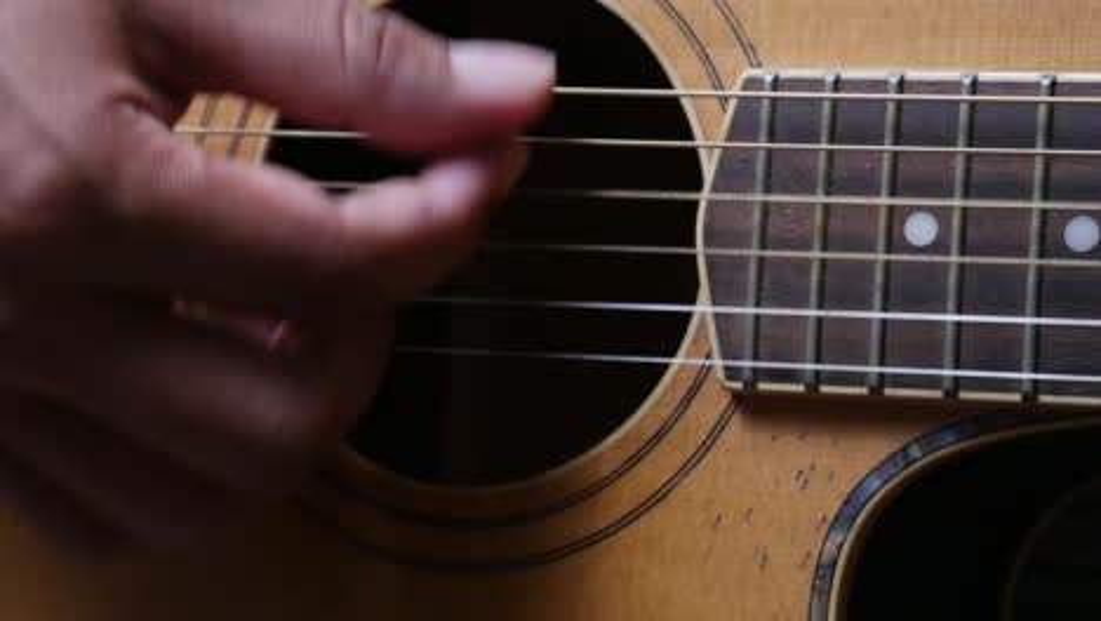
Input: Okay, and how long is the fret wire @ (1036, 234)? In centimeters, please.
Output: 5.6
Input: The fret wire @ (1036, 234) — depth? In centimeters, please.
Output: 40.1
